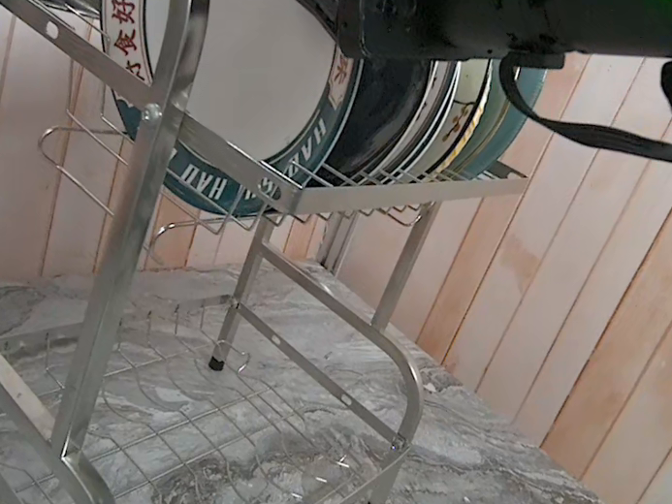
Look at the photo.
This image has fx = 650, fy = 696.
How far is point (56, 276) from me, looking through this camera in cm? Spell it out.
seventy-six centimetres
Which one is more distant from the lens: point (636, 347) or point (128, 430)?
point (636, 347)
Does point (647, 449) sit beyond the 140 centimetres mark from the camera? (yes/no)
no
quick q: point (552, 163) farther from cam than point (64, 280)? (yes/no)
yes
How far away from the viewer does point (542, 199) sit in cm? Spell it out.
ninety-one centimetres
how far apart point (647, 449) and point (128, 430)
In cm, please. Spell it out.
sixty-four centimetres
